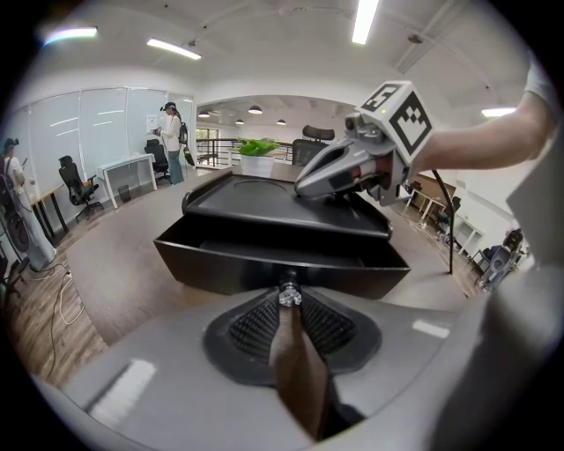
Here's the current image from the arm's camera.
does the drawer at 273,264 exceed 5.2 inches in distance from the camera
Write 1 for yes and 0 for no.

0

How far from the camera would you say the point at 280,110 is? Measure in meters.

About 3.561 meters.

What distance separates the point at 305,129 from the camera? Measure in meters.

It's about 1.254 meters away.

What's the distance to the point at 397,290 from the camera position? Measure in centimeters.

The depth is 14.2 centimeters.

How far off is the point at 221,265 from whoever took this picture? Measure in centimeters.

Its depth is about 10.8 centimeters.

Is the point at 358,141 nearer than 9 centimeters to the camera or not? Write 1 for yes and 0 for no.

0

